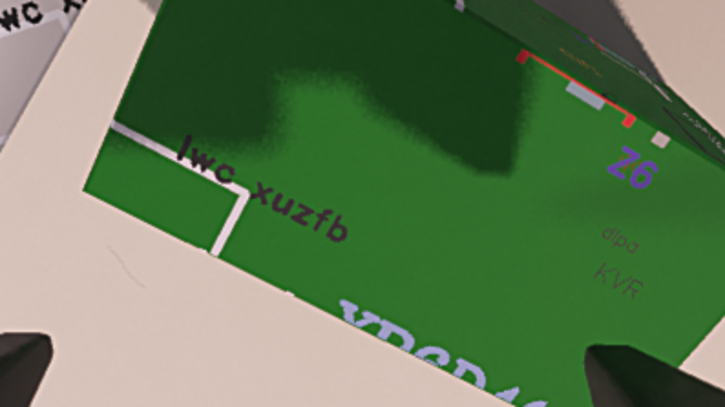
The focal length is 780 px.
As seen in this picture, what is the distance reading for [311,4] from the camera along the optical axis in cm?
13.1

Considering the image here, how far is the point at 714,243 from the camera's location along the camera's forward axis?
14.3 cm

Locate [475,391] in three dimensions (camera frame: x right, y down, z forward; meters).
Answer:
(0.041, 0.067, 0.276)

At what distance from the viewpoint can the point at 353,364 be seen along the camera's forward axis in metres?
0.275

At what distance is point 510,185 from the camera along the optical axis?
0.141m

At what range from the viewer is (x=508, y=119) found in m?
0.136

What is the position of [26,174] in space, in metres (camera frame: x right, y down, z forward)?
(-0.106, -0.009, 0.256)

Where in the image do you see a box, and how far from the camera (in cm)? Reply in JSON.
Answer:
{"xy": [431, 159], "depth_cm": 14.0}

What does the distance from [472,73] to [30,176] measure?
0.174 m

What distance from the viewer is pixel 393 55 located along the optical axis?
0.134m

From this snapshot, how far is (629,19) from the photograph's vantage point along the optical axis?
0.222 m

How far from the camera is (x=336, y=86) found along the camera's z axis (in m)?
0.137
